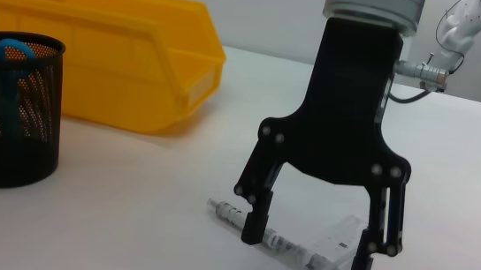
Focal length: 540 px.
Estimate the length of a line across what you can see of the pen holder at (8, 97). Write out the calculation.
Real size: about 13.0 cm
Opposite edges: (8, 32), (8, 187)
Apparent size = 187 - 32 = 155 px
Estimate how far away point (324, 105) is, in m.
0.292
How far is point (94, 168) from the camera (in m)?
0.462
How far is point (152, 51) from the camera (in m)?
0.502
